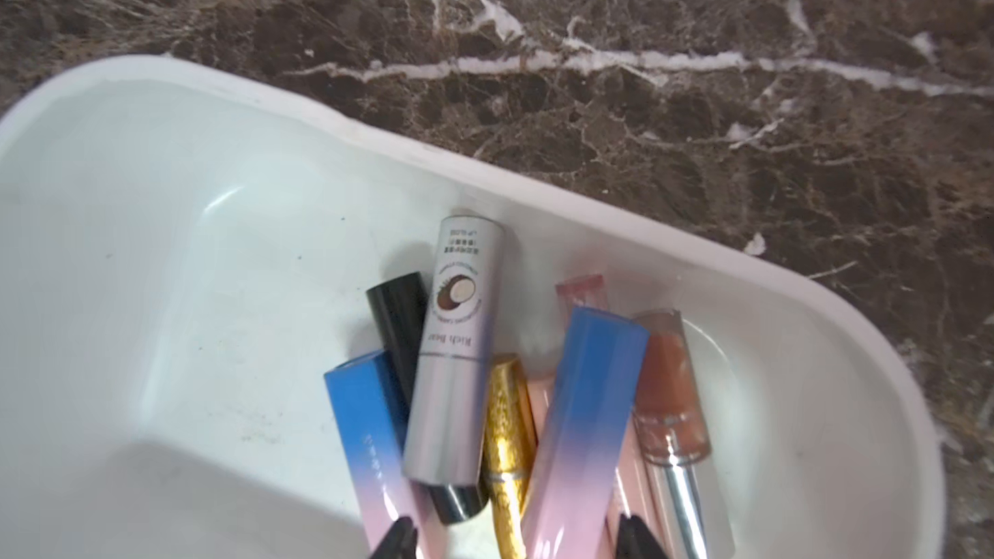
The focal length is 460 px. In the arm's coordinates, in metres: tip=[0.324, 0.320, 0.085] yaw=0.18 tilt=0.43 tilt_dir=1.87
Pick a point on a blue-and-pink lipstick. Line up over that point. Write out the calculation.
Blue-and-pink lipstick: at (581, 429)
Spot straight below the gripper: (528, 397)
Error right in the image ≈ 0.016 m
Error up in the image ≈ -0.001 m
Image right, in the arm's axes = (cos(yaw), sin(yaw)) = (cos(0.18), sin(0.18)) = (0.984, 0.179)
Image up, in the arm's axes = (-sin(yaw), cos(yaw)) = (-0.179, 0.984)
Move = error right · image right + error up · image up = 0.016 · (0.984, 0.179) + (-0.001) · (-0.179, 0.984) = (0.016, 0.002) m
Goal = tip + move = (0.324, 0.320) + (0.016, 0.002) = (0.340, 0.322) m
Length of the move = √(0.016² + 0.002²) = 0.016 m
Lined up to begin with (within 0.02 m)? 0.016 < 0.02, so yes
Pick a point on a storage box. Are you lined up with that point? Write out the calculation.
Storage box: at (149, 70)
Spot straight below the gripper: (528, 397)
Error right in the image ≈ -0.091 m
Error up in the image ≈ 0.088 m
Image right, in the arm's axes = (cos(yaw), sin(yaw)) = (cos(0.18), sin(0.18)) = (0.984, 0.179)
Image up, in the arm's axes = (-sin(yaw), cos(yaw)) = (-0.179, 0.984)
Move = error right · image right + error up · image up = -0.091 · (0.984, 0.179) + 0.088 · (-0.179, 0.984) = (-0.105, 0.070) m
Goal = tip + move = (0.324, 0.320) + (-0.105, 0.070) = (0.219, 0.390) m
Length of the move = √((-0.105)² + 0.070²) = 0.126 m
Lined up (within 0.02 m)? 0.126 ≥ 0.02, so no
